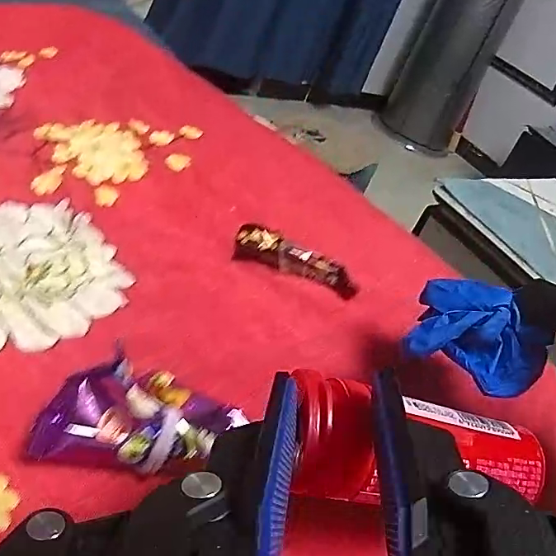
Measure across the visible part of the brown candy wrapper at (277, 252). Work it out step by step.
Actual size: about 7.5 cm
Edges: (235, 237), (352, 280)
Apparent size = sqrt((352 - 235)^2 + (280 - 237)^2) = 125 px
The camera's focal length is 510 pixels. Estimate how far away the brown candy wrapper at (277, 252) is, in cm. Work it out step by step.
Depth = focal length * actual size / apparent size = 510 * 7.5 / 125 = 30.6 cm
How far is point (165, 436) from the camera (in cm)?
15.3
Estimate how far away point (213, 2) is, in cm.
167.9
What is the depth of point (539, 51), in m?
2.201
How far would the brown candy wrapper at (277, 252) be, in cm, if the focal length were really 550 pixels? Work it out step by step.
Depth = focal length * actual size / apparent size = 550 * 7.5 / 125 = 33.0 cm
